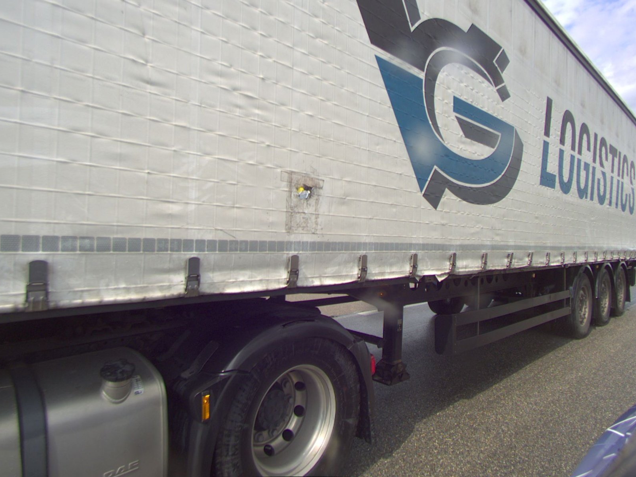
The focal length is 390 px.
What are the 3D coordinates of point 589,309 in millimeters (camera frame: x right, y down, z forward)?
(4179, 1042, 6270)

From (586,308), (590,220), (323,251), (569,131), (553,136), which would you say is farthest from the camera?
(586,308)

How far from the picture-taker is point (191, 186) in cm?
150

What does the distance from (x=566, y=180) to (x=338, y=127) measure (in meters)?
4.15

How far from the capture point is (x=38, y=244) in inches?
47.5

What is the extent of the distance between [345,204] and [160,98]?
3.48 ft

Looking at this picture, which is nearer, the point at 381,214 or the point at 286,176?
the point at 286,176

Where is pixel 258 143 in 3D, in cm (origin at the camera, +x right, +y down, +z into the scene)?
(-26, -39, 169)

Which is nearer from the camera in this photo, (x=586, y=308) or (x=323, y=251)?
(x=323, y=251)

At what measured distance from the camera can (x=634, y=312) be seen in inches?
313

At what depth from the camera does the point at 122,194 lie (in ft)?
4.41

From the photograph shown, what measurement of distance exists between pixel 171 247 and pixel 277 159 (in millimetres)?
607

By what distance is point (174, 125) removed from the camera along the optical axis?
1491mm

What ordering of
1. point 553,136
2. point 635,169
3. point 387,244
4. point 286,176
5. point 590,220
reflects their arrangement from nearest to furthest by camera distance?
1. point 286,176
2. point 387,244
3. point 553,136
4. point 590,220
5. point 635,169

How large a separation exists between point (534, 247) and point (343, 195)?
10.1ft

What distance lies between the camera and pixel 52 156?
1230 millimetres

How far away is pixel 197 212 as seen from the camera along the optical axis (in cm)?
159

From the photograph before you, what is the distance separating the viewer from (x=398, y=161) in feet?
8.61

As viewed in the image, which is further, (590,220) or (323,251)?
(590,220)

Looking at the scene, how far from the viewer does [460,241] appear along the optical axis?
3.16 m

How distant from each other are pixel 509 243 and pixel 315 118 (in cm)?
275

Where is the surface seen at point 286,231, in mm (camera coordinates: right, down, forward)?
(-150, -34, 1849)

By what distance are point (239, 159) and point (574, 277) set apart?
575cm
